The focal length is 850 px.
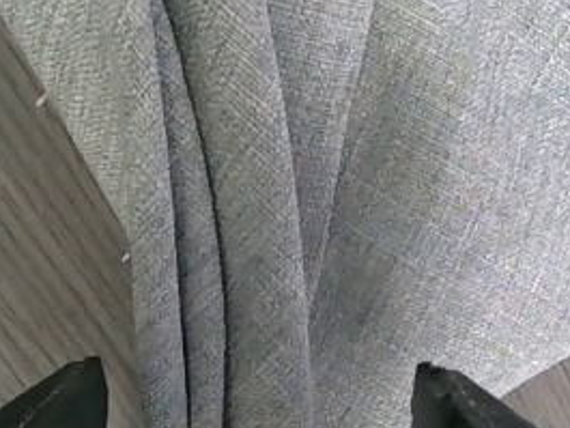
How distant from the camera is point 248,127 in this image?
0.155 meters

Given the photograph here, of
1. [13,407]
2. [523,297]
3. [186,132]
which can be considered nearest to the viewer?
[13,407]

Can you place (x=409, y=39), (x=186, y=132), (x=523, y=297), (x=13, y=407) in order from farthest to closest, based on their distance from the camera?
(x=523, y=297) > (x=409, y=39) > (x=186, y=132) > (x=13, y=407)

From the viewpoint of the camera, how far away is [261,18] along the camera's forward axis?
0.152 meters

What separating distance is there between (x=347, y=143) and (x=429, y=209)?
25 millimetres

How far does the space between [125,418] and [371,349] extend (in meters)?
0.056

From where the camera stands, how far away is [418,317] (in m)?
0.190

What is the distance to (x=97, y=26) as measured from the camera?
0.147 meters

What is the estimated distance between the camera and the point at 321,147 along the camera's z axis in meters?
0.174

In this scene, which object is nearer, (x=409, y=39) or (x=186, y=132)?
(x=186, y=132)

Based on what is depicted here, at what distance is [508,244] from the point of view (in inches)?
7.61

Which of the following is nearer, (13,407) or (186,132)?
(13,407)

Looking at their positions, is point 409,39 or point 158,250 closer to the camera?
point 158,250

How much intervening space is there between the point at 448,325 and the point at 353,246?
3.1cm

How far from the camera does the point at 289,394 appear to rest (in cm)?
16.2

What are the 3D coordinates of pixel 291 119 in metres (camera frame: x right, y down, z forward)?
(0.001, -0.018, 0.170)

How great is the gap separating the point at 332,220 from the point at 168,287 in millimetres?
41

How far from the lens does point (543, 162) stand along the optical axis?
19.2 centimetres

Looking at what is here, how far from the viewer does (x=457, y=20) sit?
0.586 feet

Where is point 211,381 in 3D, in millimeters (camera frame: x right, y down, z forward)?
(-14, 33, 163)

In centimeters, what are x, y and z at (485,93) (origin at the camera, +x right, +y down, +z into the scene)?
(4.3, -2.5, 18.4)

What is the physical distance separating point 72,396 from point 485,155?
10.6 cm

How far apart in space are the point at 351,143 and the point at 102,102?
5.4 cm
